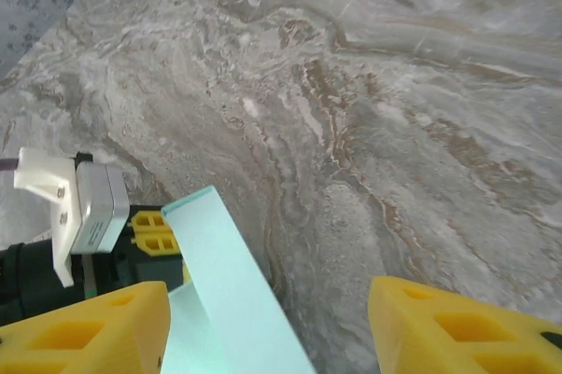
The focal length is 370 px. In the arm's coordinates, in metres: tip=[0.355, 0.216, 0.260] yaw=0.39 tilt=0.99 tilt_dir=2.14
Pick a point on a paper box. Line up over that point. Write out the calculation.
Paper box: at (231, 297)
Going straight down, the gripper lands at: (344, 342)
Error right in the picture ≈ -0.052 m
Error up in the picture ≈ 0.020 m
Picture right, in the arm's axes = (cos(yaw), sin(yaw)) = (cos(0.39), sin(0.39)) = (0.925, 0.380)
Picture up, in the arm's axes = (-sin(yaw), cos(yaw)) = (-0.380, 0.925)
Move = error right · picture right + error up · picture up = -0.052 · (0.925, 0.380) + 0.020 · (-0.380, 0.925) = (-0.056, -0.001) m
Target = tip + move = (0.355, 0.216) + (-0.056, -0.001) = (0.299, 0.215) m
Length of the move = √((-0.056)² + (-0.001)²) = 0.056 m
Lined up already (within 0.02 m)? 0.056 ≥ 0.02, so no
